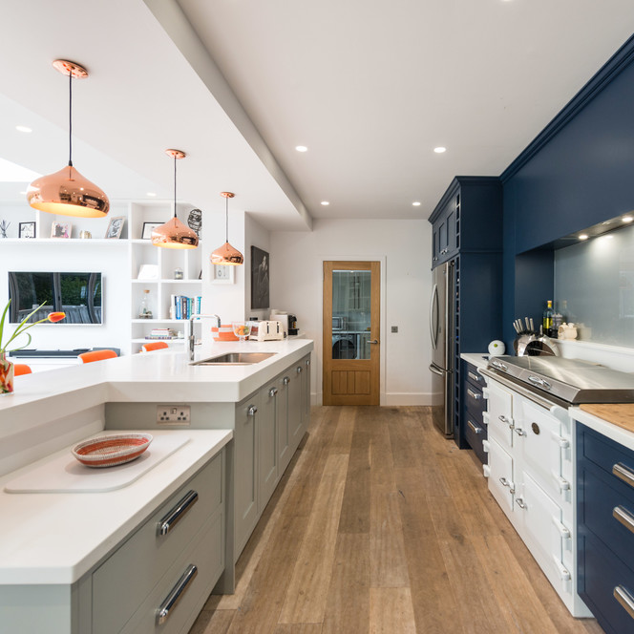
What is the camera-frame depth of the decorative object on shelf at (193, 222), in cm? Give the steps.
Edges: (197, 208), (197, 236)
Actual span across the line of sight ≈ 36.0 cm
Span in pixels = 236 − 208 = 28 px
Focal length ≈ 380 px
Depth = focal length × actual span ÷ span in pixels = 380 × 36.0 ÷ 28 = 488.6 cm
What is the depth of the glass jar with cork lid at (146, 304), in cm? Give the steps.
Edges: (145, 289), (145, 319)
Actual span across the line of sight ≈ 37.8 cm
Span in pixels = 319 − 289 = 30 px
Depth = focal length × actual span ÷ span in pixels = 380 × 37.8 ÷ 30 = 478.8 cm
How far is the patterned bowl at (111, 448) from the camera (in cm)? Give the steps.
Edges: (71, 452), (150, 444)
Actual span across the line of sight ≈ 27.2 cm
Span in pixels = √((150 − 71)² + (452 − 444)²) = 79 px
Depth = focal length × actual span ÷ span in pixels = 380 × 27.2 ÷ 79 = 130.8 cm
